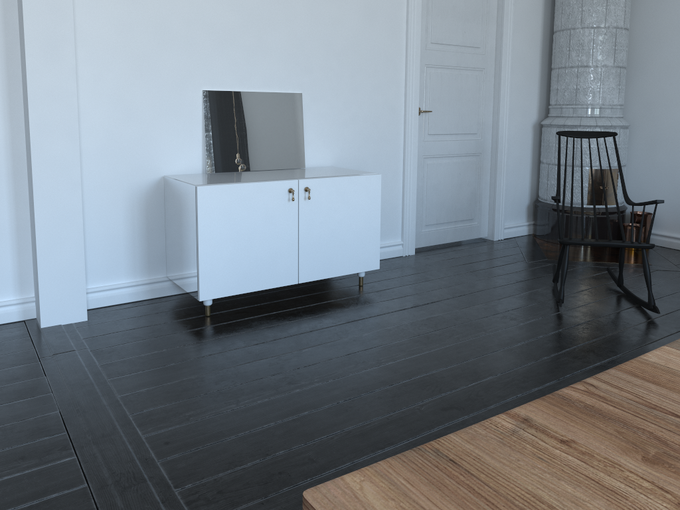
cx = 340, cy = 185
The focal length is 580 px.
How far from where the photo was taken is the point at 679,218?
4869 mm

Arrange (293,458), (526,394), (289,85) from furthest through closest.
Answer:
(289,85) > (526,394) > (293,458)

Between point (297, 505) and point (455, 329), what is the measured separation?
1552 millimetres

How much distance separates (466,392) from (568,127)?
321 centimetres

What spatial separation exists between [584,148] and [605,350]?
247 cm

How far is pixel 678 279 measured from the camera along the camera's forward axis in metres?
4.00

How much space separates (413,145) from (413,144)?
0.4 inches

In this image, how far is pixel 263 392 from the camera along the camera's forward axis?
2.35 m

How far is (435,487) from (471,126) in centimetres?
449

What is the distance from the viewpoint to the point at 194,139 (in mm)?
3550

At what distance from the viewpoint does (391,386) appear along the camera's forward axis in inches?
94.7

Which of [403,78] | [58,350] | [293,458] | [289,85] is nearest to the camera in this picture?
[293,458]

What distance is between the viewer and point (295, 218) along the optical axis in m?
3.36

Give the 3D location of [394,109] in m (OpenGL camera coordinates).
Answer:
(0.41, 0.57, -4.39)

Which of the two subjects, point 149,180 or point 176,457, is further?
point 149,180

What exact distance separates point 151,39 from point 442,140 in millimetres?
2441

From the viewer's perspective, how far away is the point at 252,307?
3.36 m

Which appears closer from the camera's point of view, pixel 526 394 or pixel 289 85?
pixel 526 394

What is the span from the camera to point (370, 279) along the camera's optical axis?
3.94 meters

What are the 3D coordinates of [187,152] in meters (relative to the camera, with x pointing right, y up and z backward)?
(-0.92, 0.20, -3.53)

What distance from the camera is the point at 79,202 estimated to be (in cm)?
303

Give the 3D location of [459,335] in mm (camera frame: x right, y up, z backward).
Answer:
(605, -760, -2970)

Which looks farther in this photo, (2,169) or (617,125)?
(617,125)
